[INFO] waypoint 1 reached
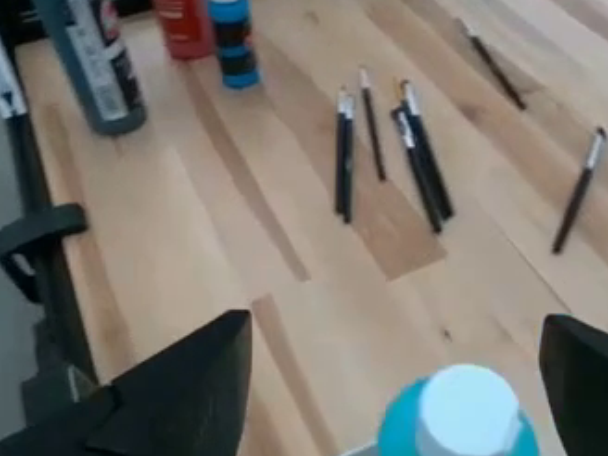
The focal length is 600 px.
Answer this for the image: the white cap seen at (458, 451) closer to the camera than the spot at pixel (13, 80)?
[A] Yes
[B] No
A
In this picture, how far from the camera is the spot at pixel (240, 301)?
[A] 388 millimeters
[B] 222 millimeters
A
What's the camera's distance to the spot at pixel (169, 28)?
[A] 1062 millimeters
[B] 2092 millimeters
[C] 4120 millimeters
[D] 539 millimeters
D
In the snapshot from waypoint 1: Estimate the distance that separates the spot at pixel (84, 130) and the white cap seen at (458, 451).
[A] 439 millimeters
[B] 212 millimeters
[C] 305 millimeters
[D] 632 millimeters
A
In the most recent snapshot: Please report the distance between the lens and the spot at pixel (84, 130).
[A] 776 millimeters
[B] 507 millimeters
B
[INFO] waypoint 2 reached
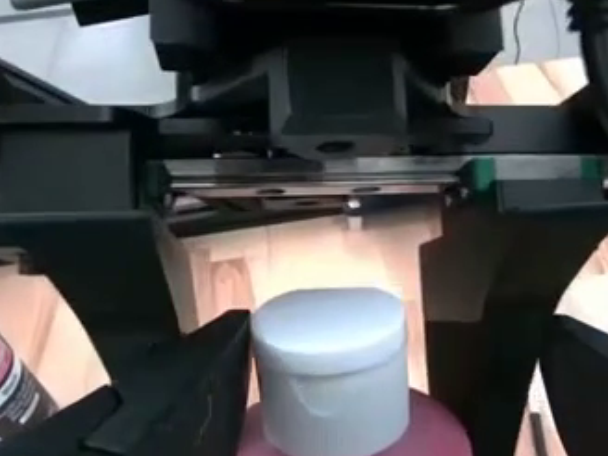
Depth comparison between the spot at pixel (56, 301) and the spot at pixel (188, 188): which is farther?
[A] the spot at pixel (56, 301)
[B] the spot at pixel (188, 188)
A
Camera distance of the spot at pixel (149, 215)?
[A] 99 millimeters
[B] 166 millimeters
A
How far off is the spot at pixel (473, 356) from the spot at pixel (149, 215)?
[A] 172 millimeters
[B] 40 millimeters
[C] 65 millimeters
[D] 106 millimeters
C
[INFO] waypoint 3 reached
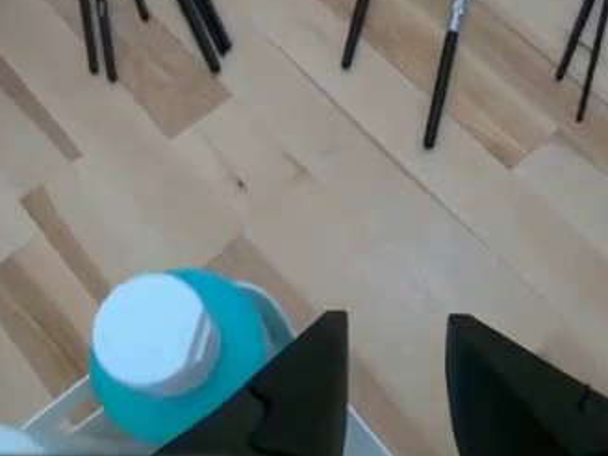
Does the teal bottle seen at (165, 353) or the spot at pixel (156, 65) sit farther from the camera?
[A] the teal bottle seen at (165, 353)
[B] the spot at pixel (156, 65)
B
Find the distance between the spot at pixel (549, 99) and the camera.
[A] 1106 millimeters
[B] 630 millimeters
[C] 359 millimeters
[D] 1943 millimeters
C
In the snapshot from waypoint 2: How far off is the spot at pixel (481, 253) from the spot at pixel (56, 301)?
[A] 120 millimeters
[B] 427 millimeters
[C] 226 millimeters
B
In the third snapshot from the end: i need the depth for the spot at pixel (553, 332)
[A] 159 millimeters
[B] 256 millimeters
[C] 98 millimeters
C
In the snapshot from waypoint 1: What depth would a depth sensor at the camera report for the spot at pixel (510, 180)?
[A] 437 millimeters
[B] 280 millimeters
A
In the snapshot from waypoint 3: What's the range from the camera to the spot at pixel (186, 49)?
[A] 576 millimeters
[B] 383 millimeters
B
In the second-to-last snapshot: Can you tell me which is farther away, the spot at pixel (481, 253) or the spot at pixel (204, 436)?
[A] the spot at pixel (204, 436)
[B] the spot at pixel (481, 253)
B
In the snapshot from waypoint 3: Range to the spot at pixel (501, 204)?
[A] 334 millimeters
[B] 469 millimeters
A
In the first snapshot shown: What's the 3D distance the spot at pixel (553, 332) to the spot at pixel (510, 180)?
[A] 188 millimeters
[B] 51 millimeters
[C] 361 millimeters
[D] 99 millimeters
C
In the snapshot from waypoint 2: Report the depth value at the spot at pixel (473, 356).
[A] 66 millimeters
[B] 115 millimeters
B
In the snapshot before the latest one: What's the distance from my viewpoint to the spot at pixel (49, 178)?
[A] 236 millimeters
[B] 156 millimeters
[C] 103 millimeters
C
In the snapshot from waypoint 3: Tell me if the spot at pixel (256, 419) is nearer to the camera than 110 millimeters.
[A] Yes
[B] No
A
